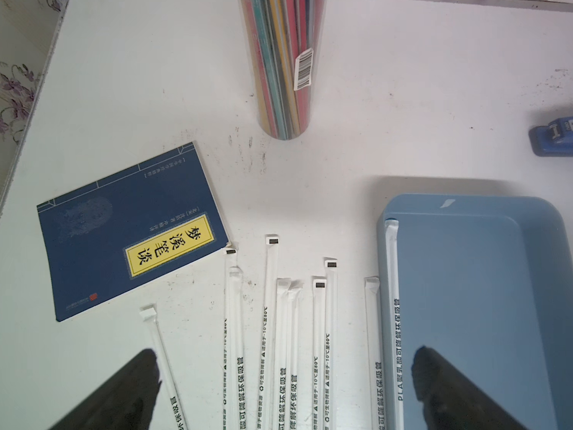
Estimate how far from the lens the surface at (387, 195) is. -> roughly 30.5 cm
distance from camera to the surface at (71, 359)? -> roughly 26.5 cm
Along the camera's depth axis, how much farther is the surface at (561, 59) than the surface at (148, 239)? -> roughly 6.7 cm
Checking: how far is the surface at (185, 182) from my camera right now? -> roughly 30.1 cm
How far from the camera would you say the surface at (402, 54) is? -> roughly 35.3 cm
